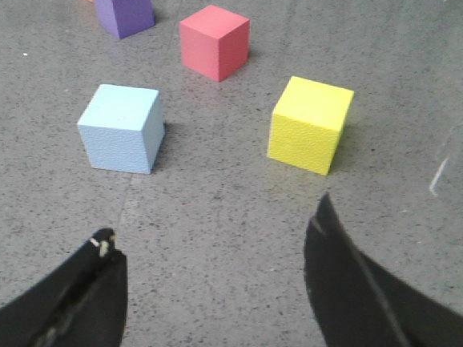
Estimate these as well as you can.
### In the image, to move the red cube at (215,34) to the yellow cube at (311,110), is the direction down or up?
Down

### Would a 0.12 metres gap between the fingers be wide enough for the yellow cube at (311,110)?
Yes

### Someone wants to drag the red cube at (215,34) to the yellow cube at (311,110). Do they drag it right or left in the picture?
Right

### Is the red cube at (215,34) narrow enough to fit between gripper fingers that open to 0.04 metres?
No

